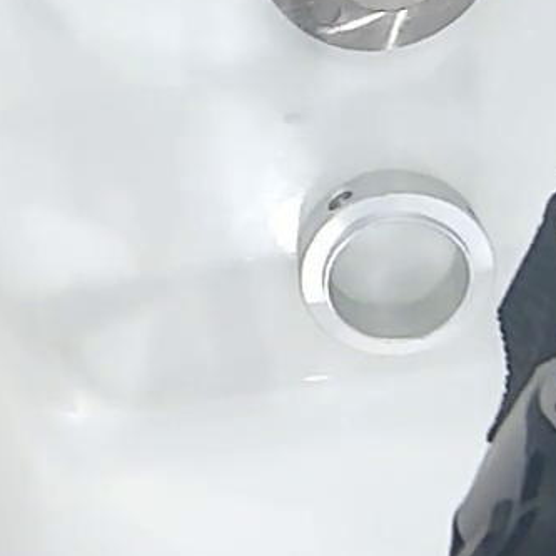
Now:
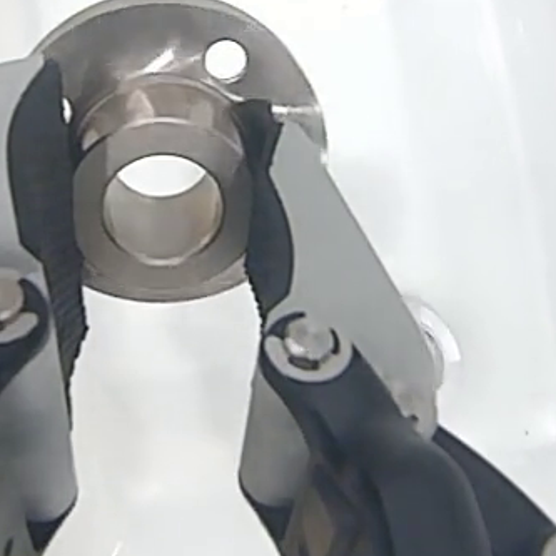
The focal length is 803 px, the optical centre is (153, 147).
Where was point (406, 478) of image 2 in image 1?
on the gripper
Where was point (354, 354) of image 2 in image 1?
moved
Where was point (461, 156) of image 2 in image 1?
out of view
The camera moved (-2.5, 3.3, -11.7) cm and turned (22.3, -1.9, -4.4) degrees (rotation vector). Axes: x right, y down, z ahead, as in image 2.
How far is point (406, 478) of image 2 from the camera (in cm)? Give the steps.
Same point in image 1: it moves with the camera, so can't triangulate
Depth by eye ≈ 7.5 cm
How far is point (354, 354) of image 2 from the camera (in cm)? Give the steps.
Same point in image 1: it moved, so can't triangulate
Depth by eye ≈ 8.8 cm
